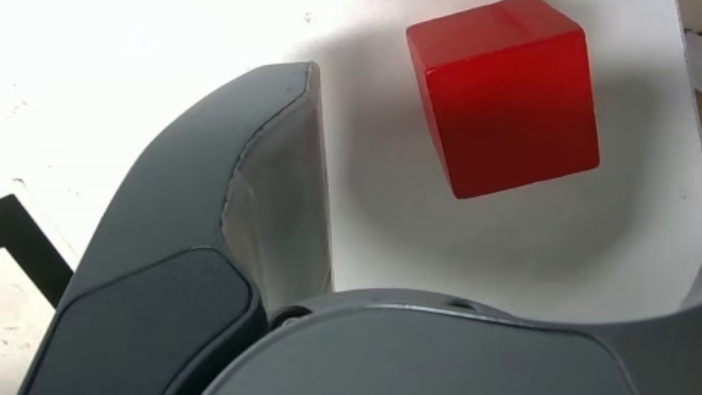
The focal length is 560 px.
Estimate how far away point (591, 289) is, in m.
0.215
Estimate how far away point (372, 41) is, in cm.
17.8
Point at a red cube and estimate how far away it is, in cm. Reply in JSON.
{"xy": [513, 98], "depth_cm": 14.1}
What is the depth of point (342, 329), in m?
0.062
